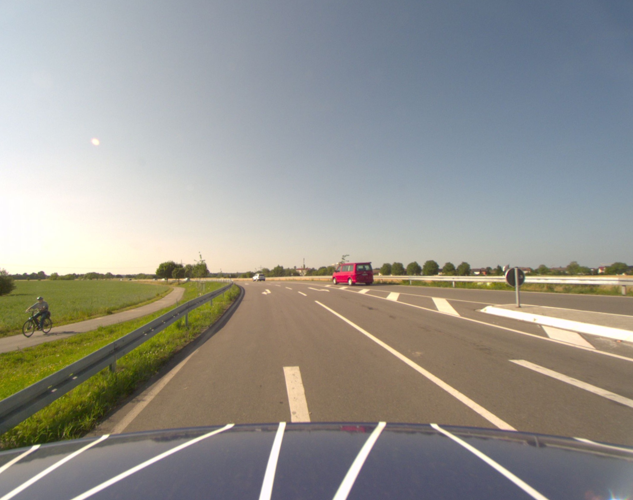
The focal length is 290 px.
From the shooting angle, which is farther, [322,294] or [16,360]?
[322,294]

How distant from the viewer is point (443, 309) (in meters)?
11.5

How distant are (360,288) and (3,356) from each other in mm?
20212

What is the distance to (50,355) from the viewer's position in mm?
8327

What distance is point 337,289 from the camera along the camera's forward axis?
2215 centimetres

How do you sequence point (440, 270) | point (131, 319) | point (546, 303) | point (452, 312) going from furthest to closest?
point (440, 270), point (131, 319), point (546, 303), point (452, 312)

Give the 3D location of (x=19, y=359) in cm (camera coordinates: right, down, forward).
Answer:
(-860, 315, 737)

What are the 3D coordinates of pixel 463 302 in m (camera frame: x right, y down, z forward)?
(6.20, 2.29, 13.37)

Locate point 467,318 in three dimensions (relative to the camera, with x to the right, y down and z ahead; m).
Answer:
(4.59, 2.12, 9.54)

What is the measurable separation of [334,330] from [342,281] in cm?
1901

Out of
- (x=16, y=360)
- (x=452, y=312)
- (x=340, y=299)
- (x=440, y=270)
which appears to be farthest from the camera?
(x=440, y=270)

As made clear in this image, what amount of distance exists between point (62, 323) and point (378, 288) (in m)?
20.7

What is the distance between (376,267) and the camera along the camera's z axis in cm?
2487

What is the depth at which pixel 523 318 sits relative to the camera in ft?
28.4

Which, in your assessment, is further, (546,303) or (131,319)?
(131,319)

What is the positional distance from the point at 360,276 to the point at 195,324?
1690 centimetres

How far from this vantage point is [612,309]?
10634 mm

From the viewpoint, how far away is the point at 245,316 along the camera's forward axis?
10438mm

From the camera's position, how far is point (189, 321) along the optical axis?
9179 millimetres

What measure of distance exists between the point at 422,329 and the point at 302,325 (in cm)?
330

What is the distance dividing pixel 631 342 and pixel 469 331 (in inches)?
104

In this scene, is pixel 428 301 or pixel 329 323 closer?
pixel 329 323

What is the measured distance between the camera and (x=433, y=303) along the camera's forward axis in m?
13.1
